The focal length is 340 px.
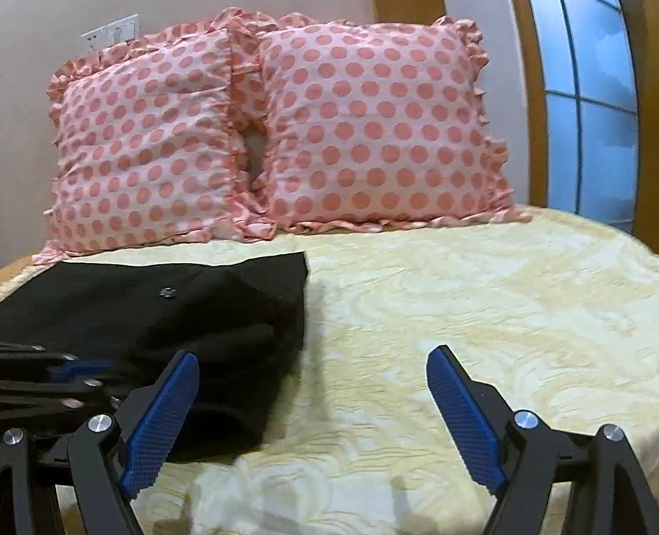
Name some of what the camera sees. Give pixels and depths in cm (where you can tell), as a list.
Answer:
- pants [160, 316]
- wood-framed window [584, 85]
- bed [479, 316]: 25.8 cm

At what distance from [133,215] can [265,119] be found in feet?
0.971

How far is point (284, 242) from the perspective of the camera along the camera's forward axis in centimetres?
48.1

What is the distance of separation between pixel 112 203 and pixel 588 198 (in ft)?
5.196

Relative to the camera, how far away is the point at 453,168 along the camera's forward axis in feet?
1.627

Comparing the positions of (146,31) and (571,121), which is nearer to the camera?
(146,31)

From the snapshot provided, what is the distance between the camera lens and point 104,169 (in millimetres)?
510

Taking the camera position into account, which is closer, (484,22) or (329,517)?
(329,517)

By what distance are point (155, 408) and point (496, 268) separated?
1.160ft

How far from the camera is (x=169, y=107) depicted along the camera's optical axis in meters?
0.513

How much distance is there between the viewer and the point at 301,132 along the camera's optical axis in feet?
1.654

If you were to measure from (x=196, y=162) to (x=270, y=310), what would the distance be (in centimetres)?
43.5

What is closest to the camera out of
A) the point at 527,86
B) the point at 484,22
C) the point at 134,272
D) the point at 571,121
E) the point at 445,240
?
the point at 134,272

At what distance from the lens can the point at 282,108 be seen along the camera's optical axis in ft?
1.698

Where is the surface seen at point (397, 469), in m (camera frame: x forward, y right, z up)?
(0.138, 0.033, -0.095)

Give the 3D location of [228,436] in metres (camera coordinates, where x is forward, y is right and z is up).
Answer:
(0.153, -0.051, -0.087)

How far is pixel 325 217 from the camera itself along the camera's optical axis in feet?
1.738

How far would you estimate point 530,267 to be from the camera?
33.5cm
